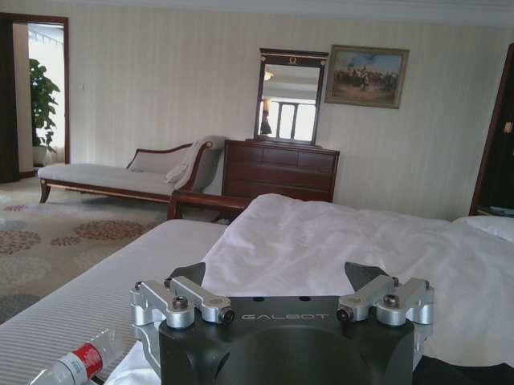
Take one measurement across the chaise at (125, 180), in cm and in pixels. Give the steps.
Real size ≈ 191.1 cm
Endpoints: (40, 195), (217, 164)
Apparent size = √((217 - 40)² + (195 - 164)²) = 180 px
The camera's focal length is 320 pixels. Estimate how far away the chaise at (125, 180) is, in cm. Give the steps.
Distance from the camera = focal length · real size / apparent size = 320 · 191.1 / 180 = 339.7 cm
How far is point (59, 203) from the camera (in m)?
3.39
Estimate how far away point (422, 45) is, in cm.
330.1
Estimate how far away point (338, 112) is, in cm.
352.3
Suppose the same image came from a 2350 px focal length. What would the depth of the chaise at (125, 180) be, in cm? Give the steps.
Distance from the camera = focal length · real size / apparent size = 2350 · 191.1 / 180 = 2494.9 cm
